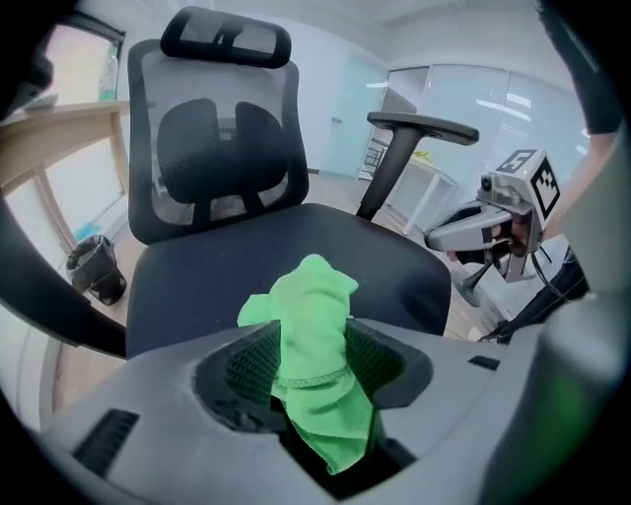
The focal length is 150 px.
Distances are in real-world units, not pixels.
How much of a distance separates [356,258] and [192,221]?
40.1cm

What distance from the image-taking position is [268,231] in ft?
0.944

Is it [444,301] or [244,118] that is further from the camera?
[244,118]

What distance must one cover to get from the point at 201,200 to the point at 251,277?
0.267 m

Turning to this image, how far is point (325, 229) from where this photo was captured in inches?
12.30

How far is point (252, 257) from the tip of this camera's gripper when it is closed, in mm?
157

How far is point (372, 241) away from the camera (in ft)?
0.942

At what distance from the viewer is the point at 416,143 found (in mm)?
241

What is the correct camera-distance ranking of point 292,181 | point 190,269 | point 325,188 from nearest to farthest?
point 190,269 → point 292,181 → point 325,188

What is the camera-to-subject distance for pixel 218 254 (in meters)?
0.213

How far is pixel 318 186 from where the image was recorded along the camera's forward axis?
204.5cm

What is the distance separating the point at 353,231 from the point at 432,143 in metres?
2.294

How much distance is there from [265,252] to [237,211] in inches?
10.02

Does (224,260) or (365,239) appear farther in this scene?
(365,239)

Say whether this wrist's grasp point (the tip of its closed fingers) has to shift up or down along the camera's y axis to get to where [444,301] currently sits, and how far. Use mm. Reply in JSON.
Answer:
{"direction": "down", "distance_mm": 29}

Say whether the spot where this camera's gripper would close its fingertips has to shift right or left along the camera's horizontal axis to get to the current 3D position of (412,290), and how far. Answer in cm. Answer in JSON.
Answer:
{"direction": "right", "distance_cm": 14.4}

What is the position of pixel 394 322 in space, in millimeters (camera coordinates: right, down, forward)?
(102, 90, 164)

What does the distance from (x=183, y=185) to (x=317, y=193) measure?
5.716 feet

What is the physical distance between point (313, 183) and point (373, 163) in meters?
1.697

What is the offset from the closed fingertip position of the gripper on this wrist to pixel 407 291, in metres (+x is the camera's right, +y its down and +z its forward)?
(0.134, 0.008, 0.090)

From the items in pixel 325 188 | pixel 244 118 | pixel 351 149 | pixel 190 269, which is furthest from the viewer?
pixel 351 149

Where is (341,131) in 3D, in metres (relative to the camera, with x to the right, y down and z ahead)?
(0.470, -2.054, 2.134)

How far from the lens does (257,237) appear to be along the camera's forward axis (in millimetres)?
265

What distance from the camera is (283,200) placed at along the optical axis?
1.543ft

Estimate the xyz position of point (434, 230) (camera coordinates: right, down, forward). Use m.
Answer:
(0.141, -0.024, 0.147)

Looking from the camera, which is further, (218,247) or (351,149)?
(351,149)

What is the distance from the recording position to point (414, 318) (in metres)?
0.169
